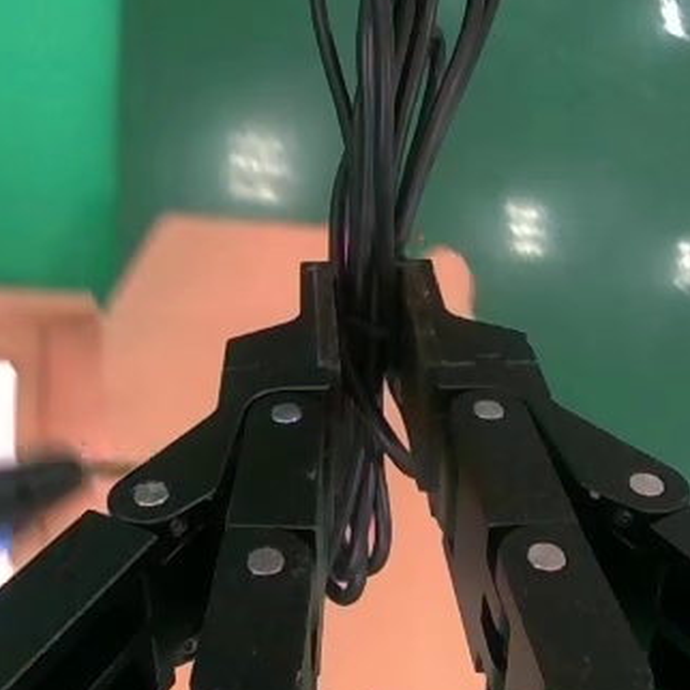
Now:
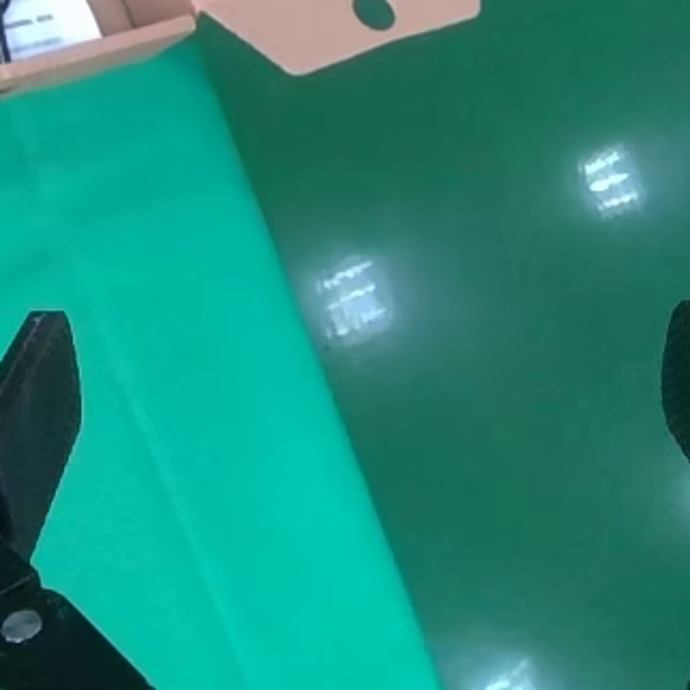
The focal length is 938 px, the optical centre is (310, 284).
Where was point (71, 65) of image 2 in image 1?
out of view
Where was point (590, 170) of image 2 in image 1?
out of view
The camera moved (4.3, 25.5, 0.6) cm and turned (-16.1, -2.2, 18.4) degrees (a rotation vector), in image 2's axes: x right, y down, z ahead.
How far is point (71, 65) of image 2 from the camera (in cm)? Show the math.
Same point in image 1: out of view, so can't triangulate
Estimated depth: about 39.1 cm
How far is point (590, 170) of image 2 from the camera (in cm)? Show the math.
Same point in image 1: out of view, so can't triangulate
Estimated depth: about 63.0 cm
